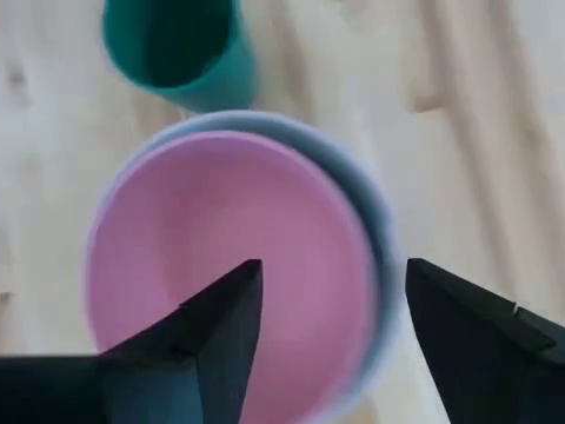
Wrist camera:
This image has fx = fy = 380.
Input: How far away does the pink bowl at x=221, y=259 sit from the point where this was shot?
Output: around 25.3cm
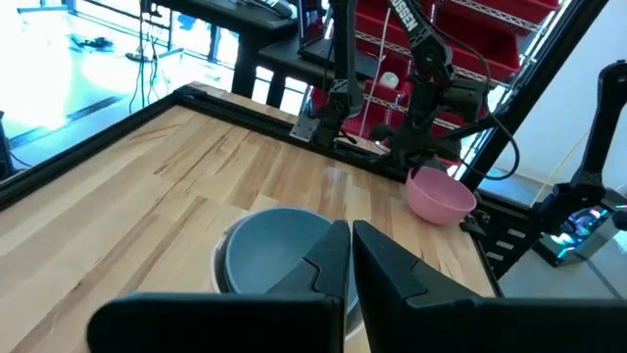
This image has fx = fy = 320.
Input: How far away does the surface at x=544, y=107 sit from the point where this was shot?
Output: around 269.4cm
